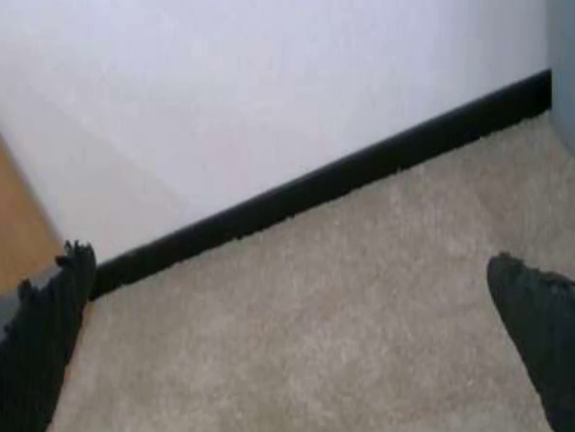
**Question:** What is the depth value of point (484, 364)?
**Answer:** approximately 52.0 cm

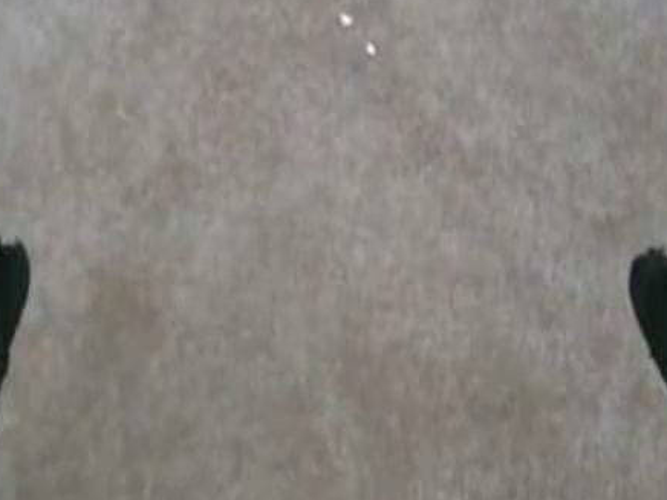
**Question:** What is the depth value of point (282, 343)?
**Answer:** approximately 43.6 cm

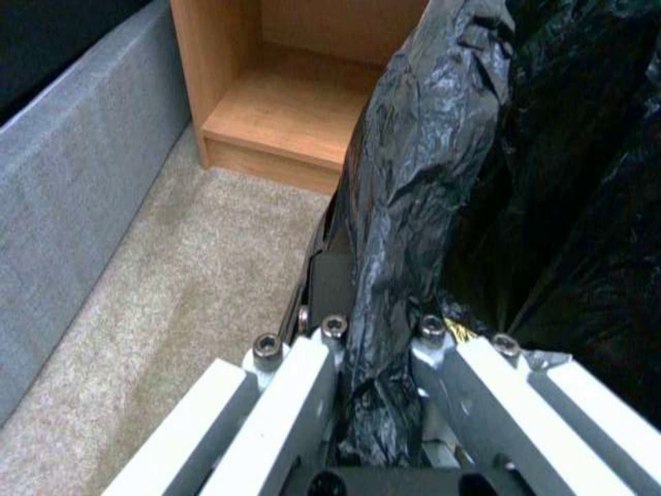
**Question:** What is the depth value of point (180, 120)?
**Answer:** approximately 67.4 cm

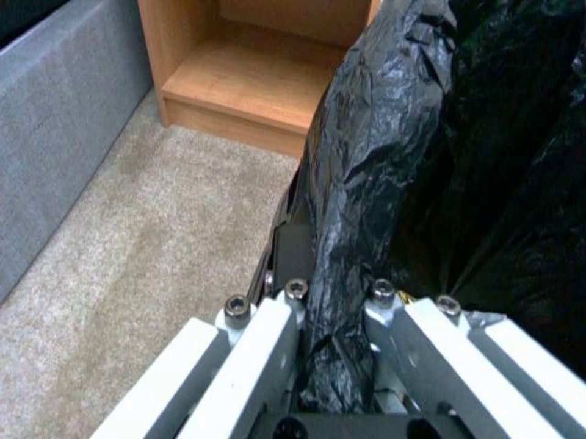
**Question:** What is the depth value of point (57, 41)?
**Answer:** approximately 43.8 cm

